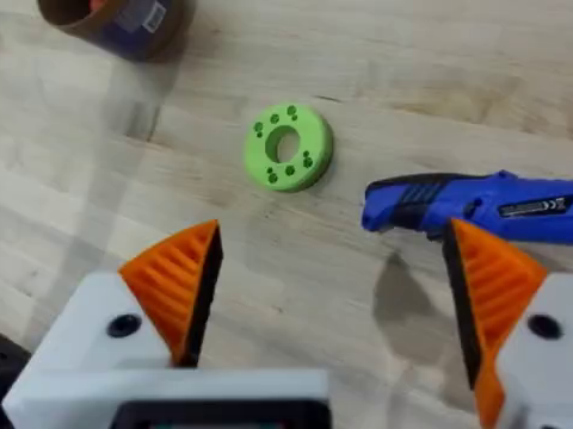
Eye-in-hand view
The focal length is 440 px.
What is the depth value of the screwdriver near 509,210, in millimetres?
302 millimetres

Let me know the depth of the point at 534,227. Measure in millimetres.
297 millimetres

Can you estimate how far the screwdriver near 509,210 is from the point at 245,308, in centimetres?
25.9 centimetres

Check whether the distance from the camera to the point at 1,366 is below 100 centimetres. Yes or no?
yes

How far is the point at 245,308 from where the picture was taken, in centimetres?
43.7 centimetres

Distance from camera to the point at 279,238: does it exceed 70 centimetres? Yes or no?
no

